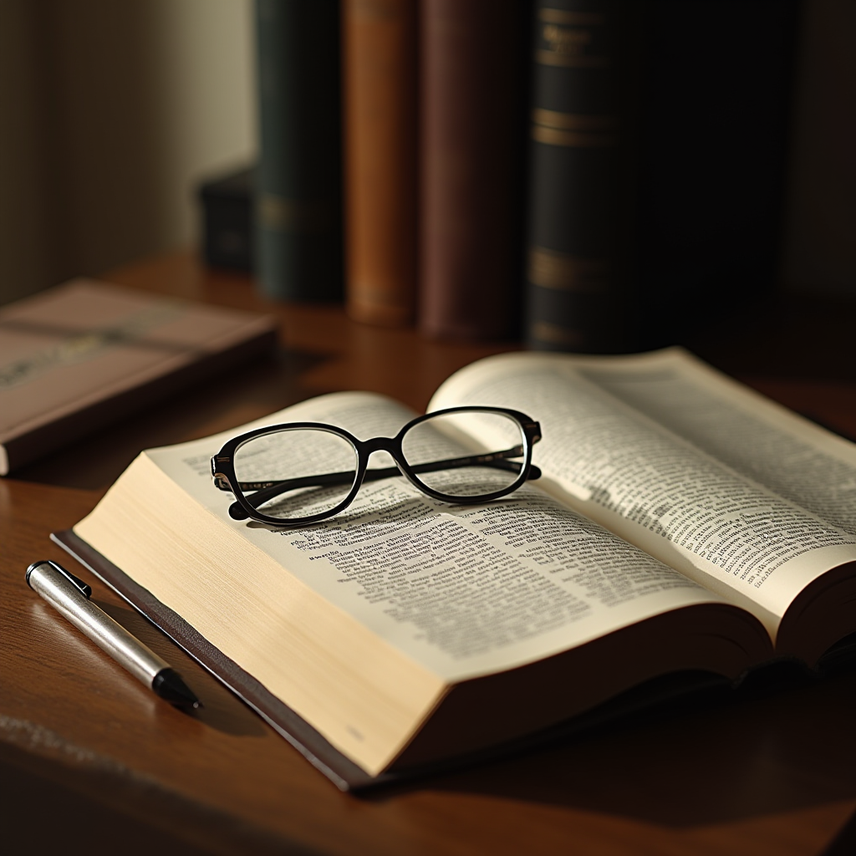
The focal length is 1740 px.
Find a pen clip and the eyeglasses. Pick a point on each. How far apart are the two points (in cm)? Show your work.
Pen clip: pixel (65, 573), depth ≈ 70.3 cm
Eyeglasses: pixel (343, 461), depth ≈ 73.9 cm
Offset in the image plane ≈ 11.9 cm
Depth offset = 73.9 - 70.3 = 3.6 cm
Distance = sqrt(offset in the image plane^2 + depth offset^2) = sqrt(11.9^2 + 3.6^2) = 12.4 cm
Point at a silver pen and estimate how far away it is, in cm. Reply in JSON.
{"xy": [108, 632], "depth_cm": 66.6}
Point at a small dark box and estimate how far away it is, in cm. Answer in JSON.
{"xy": [228, 220], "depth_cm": 116.8}
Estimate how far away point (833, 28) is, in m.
1.10
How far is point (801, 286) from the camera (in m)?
1.17
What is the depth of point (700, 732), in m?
0.63
